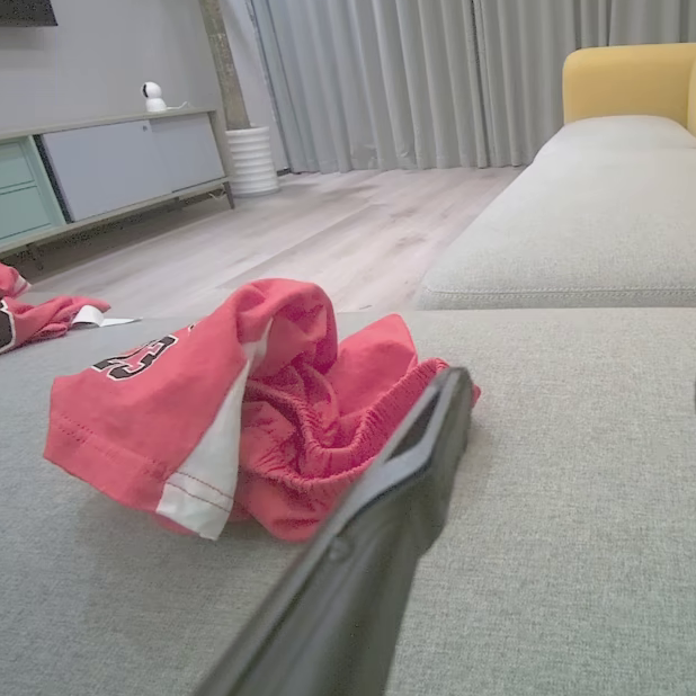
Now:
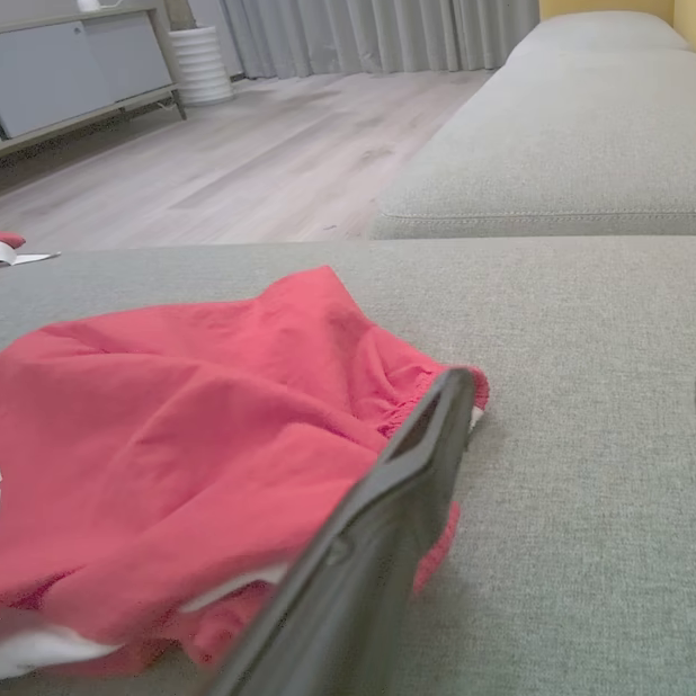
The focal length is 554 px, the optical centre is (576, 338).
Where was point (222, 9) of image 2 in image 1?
[274, 112]
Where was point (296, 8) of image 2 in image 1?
[341, 112]
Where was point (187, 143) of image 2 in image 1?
[234, 230]
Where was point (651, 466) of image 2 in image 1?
[681, 491]
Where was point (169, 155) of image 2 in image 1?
[217, 240]
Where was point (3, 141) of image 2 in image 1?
[68, 224]
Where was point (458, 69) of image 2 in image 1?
[488, 166]
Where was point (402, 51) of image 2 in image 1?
[436, 150]
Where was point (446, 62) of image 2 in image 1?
[476, 160]
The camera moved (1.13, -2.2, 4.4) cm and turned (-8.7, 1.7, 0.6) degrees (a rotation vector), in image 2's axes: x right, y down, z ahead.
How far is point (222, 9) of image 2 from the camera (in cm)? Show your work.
Match in image 1: (274, 112)
Lens distortion: too large to triangulate
Depth by eye ≈ 339.1 cm
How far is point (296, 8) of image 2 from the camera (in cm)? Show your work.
Match in image 1: (341, 112)
Lens distortion: small
With the camera's turn undone = (341, 112) rotated by (8.7, -1.7, -0.6) degrees = (299, 5)
Shift in x = 299 − 296 = 3 px, too small to triangulate
Depth by eye ≈ 338.9 cm
